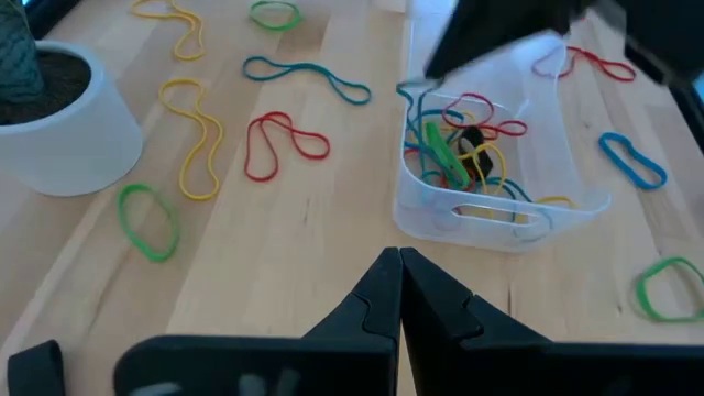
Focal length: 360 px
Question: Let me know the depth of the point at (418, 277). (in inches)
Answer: 3.3 in

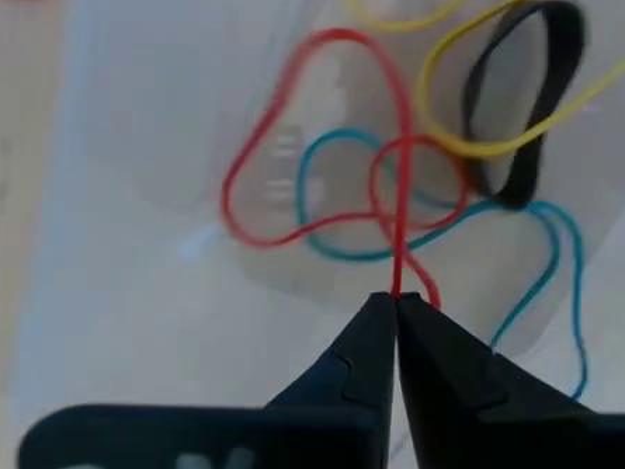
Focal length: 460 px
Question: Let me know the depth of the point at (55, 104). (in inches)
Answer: 5.6 in

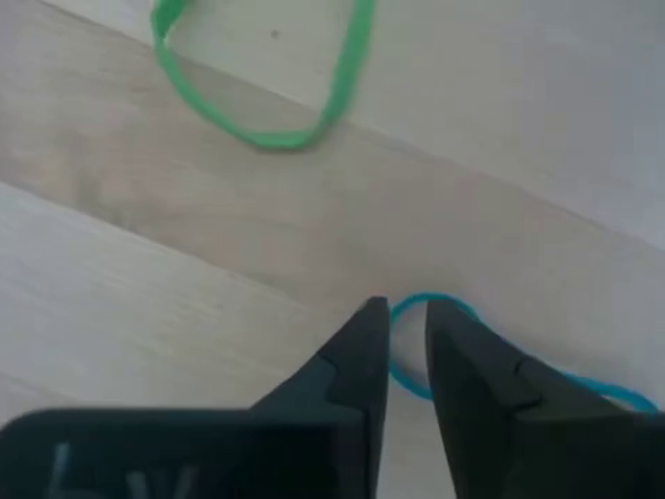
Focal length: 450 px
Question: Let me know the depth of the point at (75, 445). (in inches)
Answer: 1.4 in

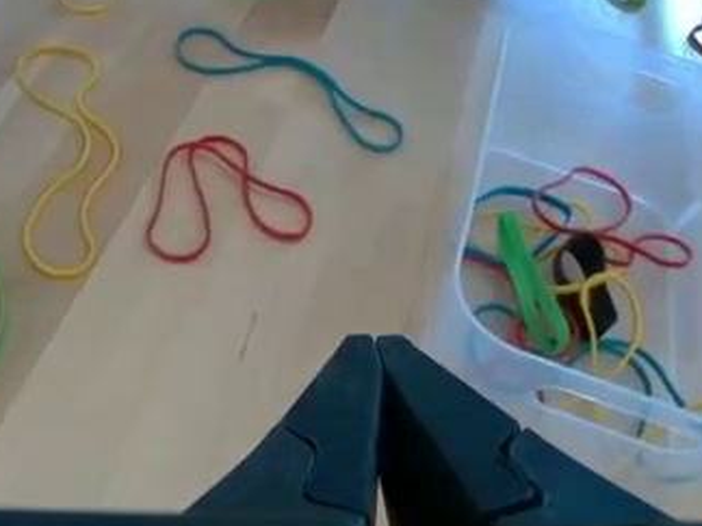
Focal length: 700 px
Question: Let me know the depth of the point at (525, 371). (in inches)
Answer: 9.4 in

